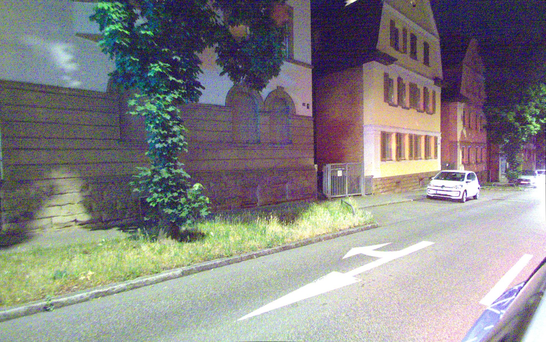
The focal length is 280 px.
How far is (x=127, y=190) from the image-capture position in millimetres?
6945

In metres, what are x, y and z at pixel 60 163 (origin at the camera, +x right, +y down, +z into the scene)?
(-4.55, -0.10, 6.14)

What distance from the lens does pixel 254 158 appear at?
9.54 m

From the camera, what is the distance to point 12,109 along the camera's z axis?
18.4 ft

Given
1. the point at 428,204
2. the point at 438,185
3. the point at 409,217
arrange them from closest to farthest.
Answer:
the point at 409,217 → the point at 428,204 → the point at 438,185

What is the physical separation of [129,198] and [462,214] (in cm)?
1029

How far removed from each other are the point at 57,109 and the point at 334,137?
1342cm

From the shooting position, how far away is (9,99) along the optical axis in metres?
5.57

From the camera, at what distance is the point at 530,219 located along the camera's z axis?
8423 millimetres

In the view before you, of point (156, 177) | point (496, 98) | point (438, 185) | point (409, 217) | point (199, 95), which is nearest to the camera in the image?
point (156, 177)

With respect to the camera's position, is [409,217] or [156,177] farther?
[409,217]

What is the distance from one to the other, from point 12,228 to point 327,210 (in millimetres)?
7156

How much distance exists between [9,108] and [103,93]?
173cm

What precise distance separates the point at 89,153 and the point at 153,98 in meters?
2.97

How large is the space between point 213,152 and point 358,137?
9533mm

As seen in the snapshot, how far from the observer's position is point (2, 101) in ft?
18.1

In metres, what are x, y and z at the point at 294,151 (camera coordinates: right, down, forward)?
(0.97, -0.58, 10.79)

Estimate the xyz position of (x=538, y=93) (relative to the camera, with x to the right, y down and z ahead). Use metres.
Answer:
(20.41, -5.43, 21.41)

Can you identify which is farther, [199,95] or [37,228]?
[37,228]

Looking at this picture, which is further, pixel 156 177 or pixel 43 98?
pixel 43 98

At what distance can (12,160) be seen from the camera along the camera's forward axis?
5623 millimetres

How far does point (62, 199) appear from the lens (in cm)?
610

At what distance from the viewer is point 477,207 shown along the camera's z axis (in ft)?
36.5
